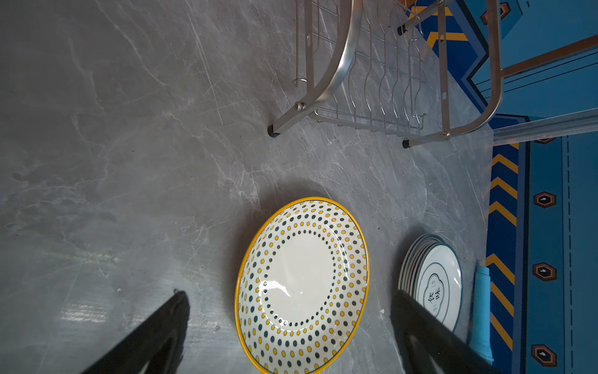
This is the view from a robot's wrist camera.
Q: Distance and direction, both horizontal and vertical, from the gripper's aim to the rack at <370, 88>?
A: 15.4 cm right / 6.0 cm up.
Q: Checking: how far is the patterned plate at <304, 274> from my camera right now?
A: 29.2 cm.
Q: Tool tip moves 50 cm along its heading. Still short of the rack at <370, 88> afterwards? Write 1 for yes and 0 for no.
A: 0
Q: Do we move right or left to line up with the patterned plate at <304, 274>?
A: Right.
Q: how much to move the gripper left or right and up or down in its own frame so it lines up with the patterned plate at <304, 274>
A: 2.0 cm right / 14.9 cm down.
